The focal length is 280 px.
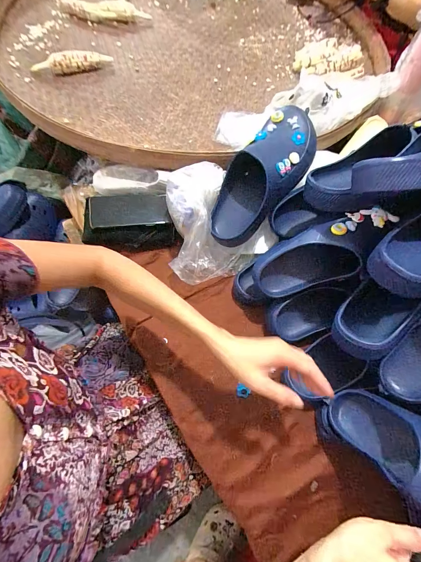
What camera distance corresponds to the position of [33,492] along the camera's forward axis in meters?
0.235

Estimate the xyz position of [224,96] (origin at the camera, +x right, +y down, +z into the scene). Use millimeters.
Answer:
(42, -565, 861)

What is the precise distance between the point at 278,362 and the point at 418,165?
0.293m

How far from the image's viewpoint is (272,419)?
1.655 feet

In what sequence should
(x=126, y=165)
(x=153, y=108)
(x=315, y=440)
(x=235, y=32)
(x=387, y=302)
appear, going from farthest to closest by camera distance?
(x=235, y=32), (x=153, y=108), (x=126, y=165), (x=315, y=440), (x=387, y=302)

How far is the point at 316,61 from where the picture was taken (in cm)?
89.4

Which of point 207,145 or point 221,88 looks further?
point 221,88

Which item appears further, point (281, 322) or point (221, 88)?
point (221, 88)

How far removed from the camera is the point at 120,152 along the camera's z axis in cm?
62.5

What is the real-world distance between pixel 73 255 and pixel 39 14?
1263 millimetres

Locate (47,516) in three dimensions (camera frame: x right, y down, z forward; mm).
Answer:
(-137, 198, 237)

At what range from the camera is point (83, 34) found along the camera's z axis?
978mm

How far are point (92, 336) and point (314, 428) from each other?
1.640 ft

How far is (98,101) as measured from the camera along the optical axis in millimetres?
807

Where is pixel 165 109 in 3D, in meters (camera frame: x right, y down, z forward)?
(-0.133, -0.506, 0.833)

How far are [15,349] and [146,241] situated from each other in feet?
1.254

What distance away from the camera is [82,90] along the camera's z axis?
0.832 m

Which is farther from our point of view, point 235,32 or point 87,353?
point 235,32

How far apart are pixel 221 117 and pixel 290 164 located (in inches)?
14.89

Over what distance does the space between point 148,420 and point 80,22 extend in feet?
4.340

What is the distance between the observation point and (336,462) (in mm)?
481

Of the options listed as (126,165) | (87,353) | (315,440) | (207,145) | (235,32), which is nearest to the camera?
(315,440)

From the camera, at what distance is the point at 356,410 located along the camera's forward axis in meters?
0.459
